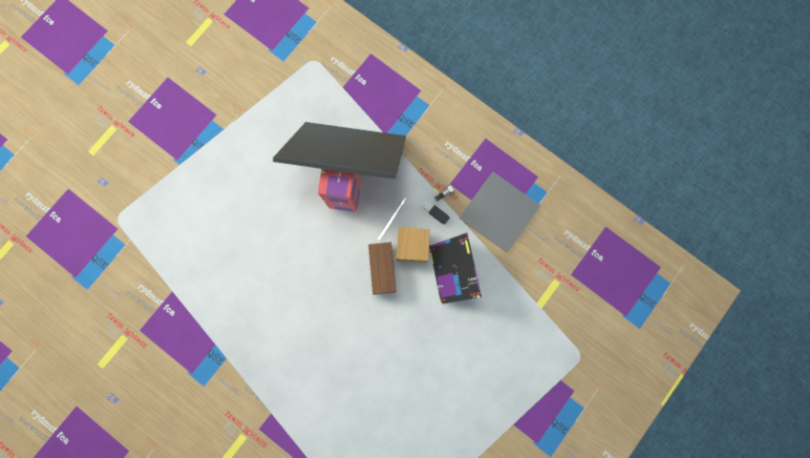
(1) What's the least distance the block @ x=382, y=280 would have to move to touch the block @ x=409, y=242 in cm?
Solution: 0.5
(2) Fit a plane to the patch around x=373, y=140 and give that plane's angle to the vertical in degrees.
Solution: 35
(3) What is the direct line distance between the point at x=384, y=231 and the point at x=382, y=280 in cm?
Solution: 8.7
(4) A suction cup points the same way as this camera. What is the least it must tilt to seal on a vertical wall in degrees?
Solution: 82
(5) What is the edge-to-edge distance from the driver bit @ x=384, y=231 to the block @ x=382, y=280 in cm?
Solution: 0.8
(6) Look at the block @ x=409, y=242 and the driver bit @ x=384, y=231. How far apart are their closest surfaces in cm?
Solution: 1.7
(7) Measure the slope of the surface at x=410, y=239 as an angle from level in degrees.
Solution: 0
